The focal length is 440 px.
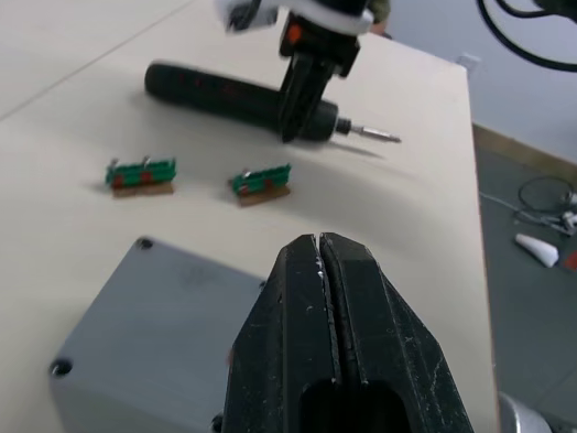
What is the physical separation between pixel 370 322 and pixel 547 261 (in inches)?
58.47

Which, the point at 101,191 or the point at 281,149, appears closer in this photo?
the point at 101,191

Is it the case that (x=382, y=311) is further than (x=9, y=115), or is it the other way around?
(x=9, y=115)

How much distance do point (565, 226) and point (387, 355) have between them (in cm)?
166.2

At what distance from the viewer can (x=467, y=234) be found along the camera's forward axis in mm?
370

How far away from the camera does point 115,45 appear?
440 mm

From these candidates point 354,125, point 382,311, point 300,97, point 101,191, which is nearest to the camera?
point 382,311

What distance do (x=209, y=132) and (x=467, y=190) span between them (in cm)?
25.2

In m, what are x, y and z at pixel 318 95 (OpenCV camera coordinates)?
(0.025, -0.100, 0.356)

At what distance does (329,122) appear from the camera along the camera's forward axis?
1.274ft

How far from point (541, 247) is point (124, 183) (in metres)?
1.372

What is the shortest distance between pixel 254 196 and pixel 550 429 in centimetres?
30.8

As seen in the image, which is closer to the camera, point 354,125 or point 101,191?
point 101,191

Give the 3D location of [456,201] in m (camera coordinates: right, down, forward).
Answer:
(0.155, -0.014, 0.403)

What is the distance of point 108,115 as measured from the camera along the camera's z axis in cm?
35.2

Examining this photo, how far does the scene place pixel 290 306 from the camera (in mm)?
65

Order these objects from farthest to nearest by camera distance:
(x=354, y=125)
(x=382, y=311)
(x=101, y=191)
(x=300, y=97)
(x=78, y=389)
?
(x=354, y=125) > (x=300, y=97) > (x=101, y=191) > (x=78, y=389) > (x=382, y=311)

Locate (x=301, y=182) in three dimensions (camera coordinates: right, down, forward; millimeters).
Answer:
(10, -28, 356)

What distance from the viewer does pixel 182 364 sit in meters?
0.168

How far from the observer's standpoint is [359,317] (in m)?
0.064

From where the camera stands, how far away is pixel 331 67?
343mm

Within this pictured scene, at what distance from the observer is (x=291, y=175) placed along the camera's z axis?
35.8cm

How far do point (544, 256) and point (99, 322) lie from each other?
144.0cm
